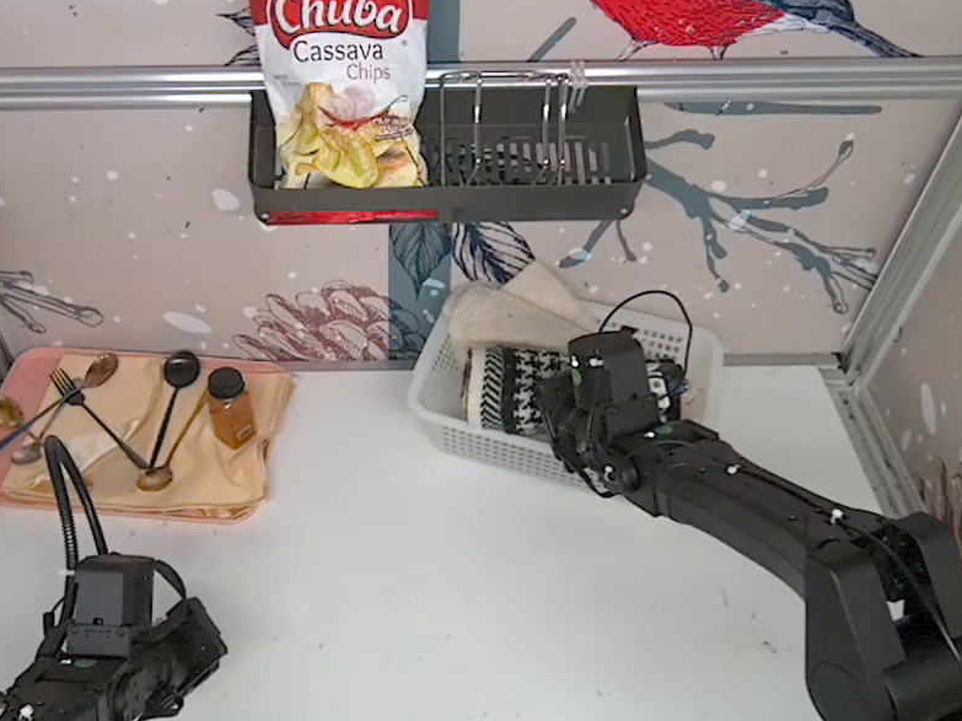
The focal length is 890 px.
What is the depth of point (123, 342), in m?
1.243
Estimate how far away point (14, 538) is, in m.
1.087
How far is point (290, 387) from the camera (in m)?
1.184
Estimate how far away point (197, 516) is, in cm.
107.5
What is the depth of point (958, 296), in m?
1.059
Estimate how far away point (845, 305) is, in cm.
123.0
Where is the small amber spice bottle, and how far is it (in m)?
(232, 423), 1.099 m
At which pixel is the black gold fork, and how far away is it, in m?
(64, 386), 1.202 m
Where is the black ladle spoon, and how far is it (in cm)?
(182, 370), 121.6 cm
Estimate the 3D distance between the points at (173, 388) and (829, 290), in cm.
90.4
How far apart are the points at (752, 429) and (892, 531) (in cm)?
61.9
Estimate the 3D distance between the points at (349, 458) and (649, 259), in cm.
47.8
